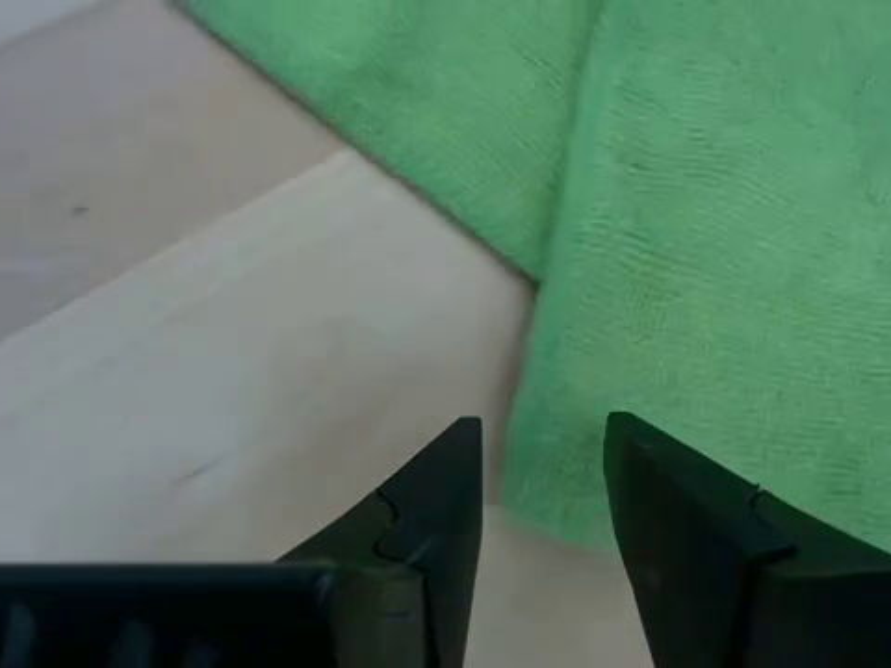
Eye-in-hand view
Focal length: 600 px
How far up or down in the gripper frame must the TCP shift to be aligned with the green towel at (741, 166)?
A. up 46 mm
B. down 46 mm
-> A. up 46 mm
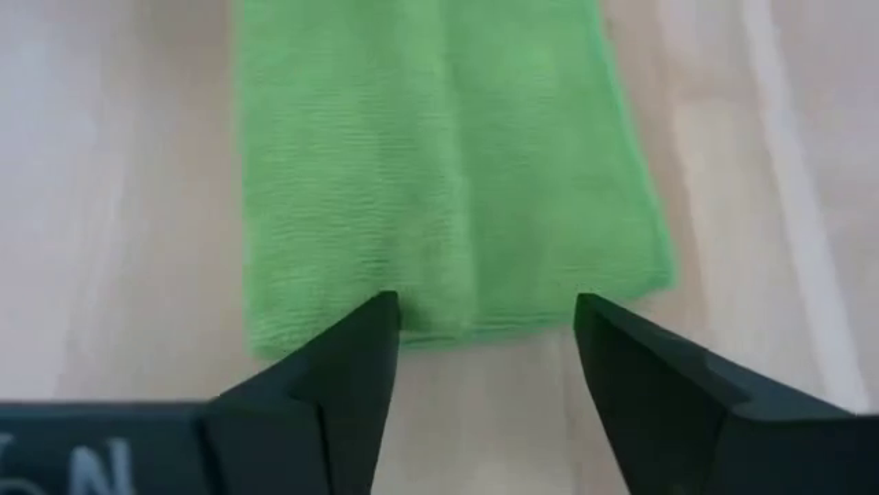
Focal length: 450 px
How far up or down in the gripper frame must the TCP shift to be aligned with the green towel at (447, 184)?
A. up 28 mm
B. down 28 mm
-> A. up 28 mm
